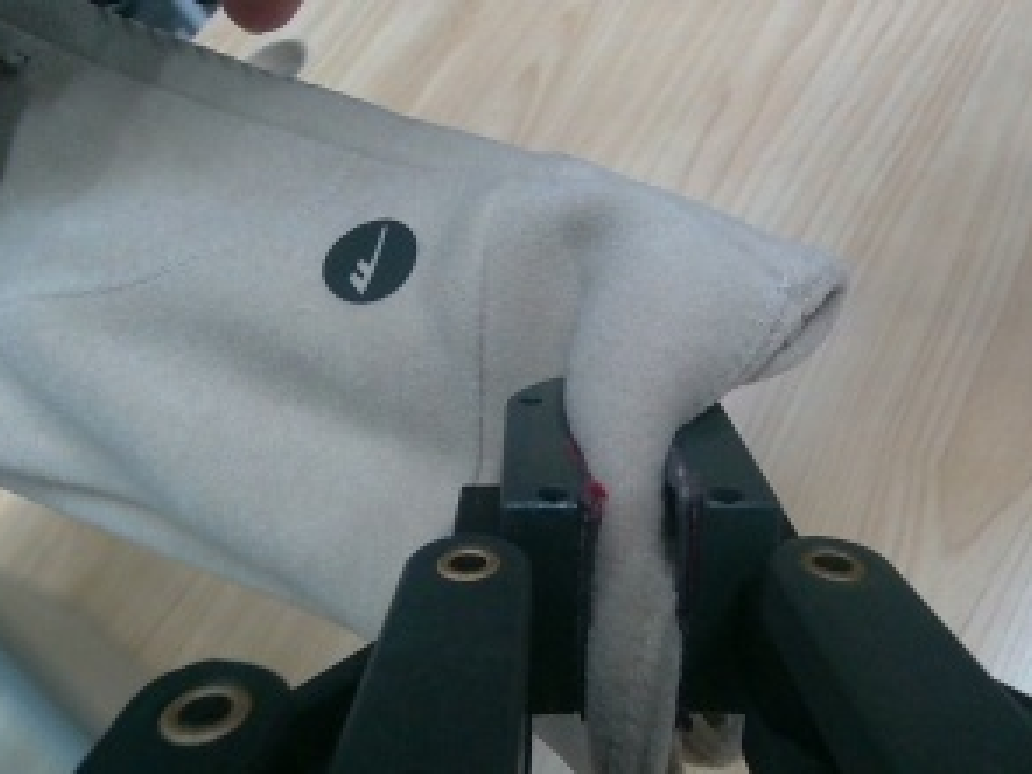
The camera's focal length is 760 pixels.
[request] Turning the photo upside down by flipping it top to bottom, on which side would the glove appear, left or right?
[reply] Left
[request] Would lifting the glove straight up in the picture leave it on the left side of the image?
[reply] Yes
